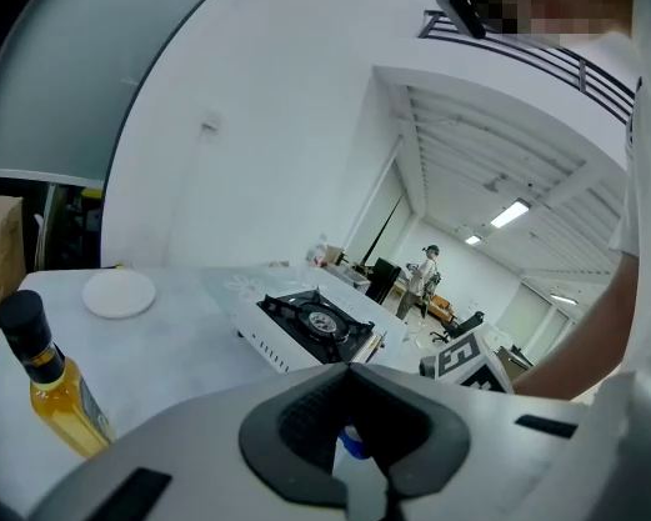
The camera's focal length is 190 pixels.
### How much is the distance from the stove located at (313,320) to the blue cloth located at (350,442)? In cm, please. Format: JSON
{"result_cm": 25.5}

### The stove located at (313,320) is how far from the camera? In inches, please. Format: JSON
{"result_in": 15.8}

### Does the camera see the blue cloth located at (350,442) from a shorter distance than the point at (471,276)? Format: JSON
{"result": true}

